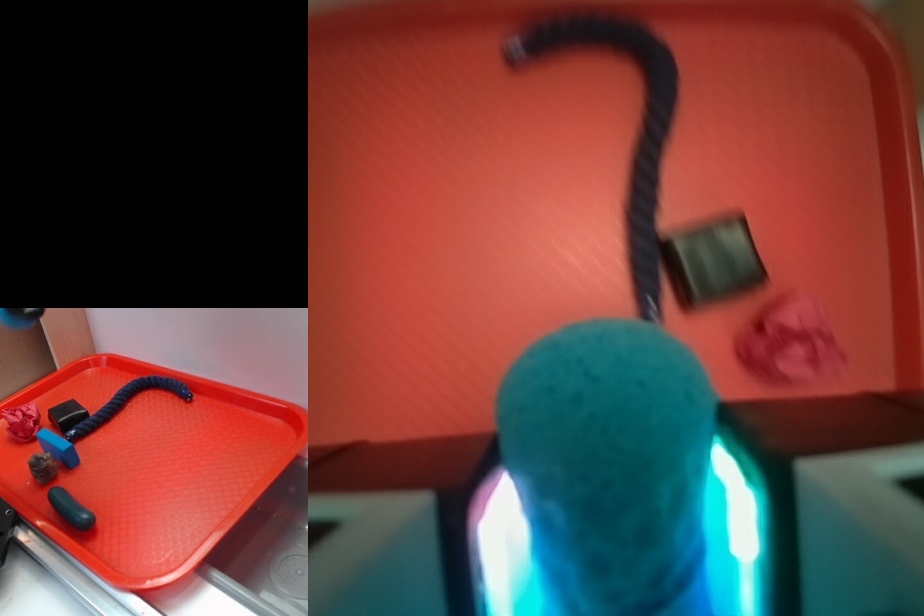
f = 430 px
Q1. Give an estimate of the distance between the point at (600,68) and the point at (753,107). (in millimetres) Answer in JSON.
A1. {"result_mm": 89}

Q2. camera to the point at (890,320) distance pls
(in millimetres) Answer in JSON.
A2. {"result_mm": 242}

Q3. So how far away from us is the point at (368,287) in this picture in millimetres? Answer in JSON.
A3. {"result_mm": 228}

